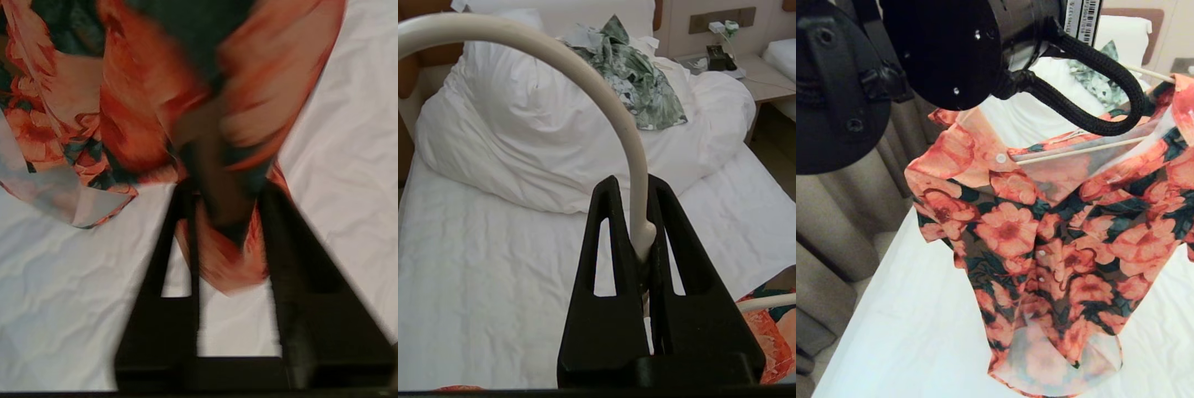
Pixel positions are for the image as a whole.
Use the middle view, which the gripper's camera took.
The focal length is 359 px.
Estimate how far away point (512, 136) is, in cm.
101.8
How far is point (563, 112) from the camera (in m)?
0.941
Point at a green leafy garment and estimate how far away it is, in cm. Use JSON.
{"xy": [632, 77], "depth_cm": 96.8}
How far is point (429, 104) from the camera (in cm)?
119.7
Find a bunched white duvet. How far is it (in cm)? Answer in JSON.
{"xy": [511, 139], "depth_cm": 103.0}
